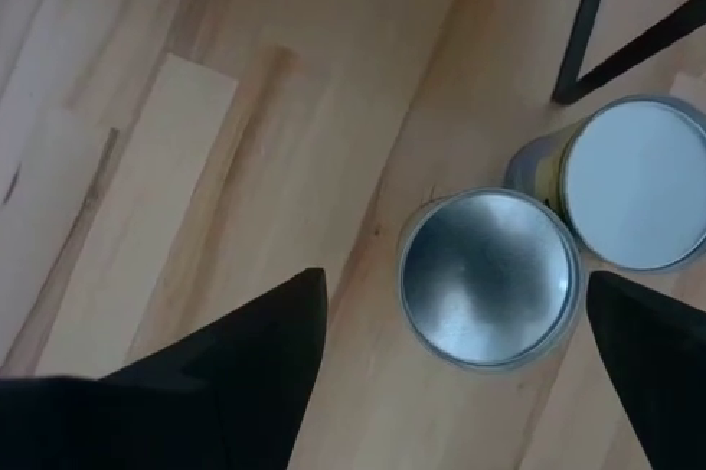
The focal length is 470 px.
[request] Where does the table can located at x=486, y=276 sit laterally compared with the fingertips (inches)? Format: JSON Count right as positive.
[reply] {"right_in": 0.5}
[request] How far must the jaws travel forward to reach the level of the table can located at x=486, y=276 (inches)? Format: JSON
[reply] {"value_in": 2.3}
